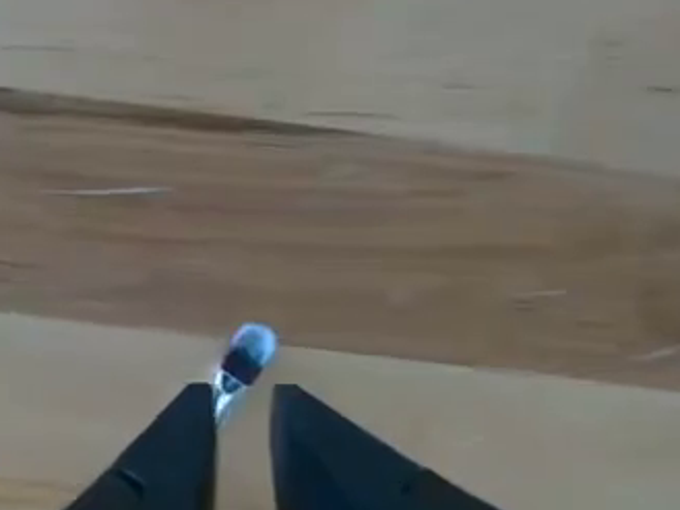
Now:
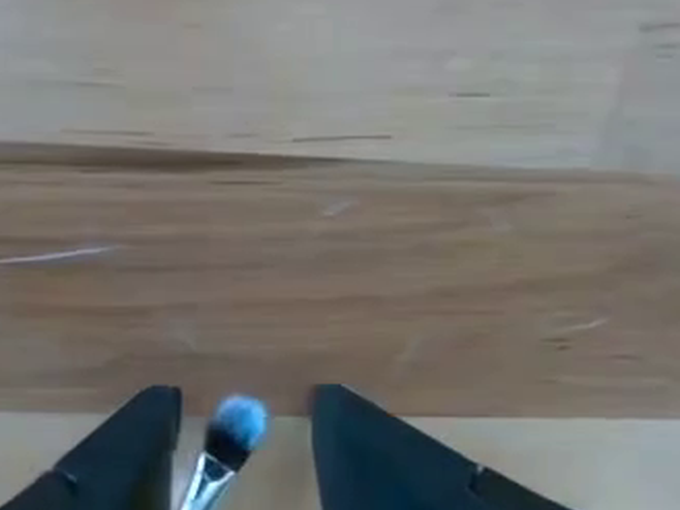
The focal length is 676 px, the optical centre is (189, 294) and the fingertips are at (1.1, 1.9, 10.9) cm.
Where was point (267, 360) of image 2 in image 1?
[278, 293]
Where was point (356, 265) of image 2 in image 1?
[355, 220]
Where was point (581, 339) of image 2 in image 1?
[544, 304]
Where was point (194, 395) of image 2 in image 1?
[215, 319]
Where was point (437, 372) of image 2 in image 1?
[416, 319]
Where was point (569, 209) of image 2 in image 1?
[532, 189]
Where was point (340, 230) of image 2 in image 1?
[345, 190]
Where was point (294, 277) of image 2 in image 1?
[305, 226]
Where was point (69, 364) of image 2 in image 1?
[116, 282]
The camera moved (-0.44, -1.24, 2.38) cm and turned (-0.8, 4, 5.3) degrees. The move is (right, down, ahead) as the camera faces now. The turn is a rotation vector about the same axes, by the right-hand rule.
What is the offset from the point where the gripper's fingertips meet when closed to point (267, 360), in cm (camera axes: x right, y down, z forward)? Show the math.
Match in image 1: (278, 293)
Lens distortion: small
Corrected for the turn = (278, 293) rotated by (0.8, -4, -5.3) degrees = (230, 278)
Parallax in y = 278 - 360 = -82 px
Pixels from centre = 278 - 294 = -16 px
Depth = (focal length × move down - pixels from centre × move ahead) / parallax = (676 × (-1.24) - (-16) × 2.38) / (-82) = (-838.24 - (-38.08)) / (-82) = -800.16 / (-82) = 9.8 cm
Right of the camera = (x - centre x) × depth / focal length = (267 - 189) × 9.8 / 676 = 1.1 cm
Down from the camera = (y - centre y) × depth / focal length = (360 - 294) × 9.8 / 676 = 1.0 cm
Offset = (right, down, depth) - fingertips = (1.1, 1.0, 9.8) - (1.1, 1.9, 10.9) = (0.0, -0.9, -1.1) cm
Between the fingers? maybe
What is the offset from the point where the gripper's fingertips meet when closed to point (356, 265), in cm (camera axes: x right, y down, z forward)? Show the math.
Match in image 1: (355, 220)
Lens distortion: small
Corrected for the turn = (355, 220) rotated by (0.8, -4, -5.3) degrees = (298, 199)
Parallax in y = 199 - 265 = -66 px
Pixels from centre = 199 - 294 = -95 px
Depth = (focal length × move down - pixels from centre × move ahead) / parallax = (676 × (-1.24) - (-95) × 2.38) / (-66) = (-838.24 - (-226.1)) / (-66) = -612.14 / (-66) = 9.3 cm
Right of the camera = (x - centre x) × depth / focal length = (356 - 189) × 9.3 / 676 = 2.3 cm
Down from the camera = (y - centre y) × depth / focal length = (265 - 294) × 9.3 / 676 = -0.4 cm
Offset = (right, down, depth) - fingertips = (2.3, -0.4, 9.3) - (1.1, 1.9, 10.9) = (1.2, -2.3, -1.6) cm
Between the fingers? no
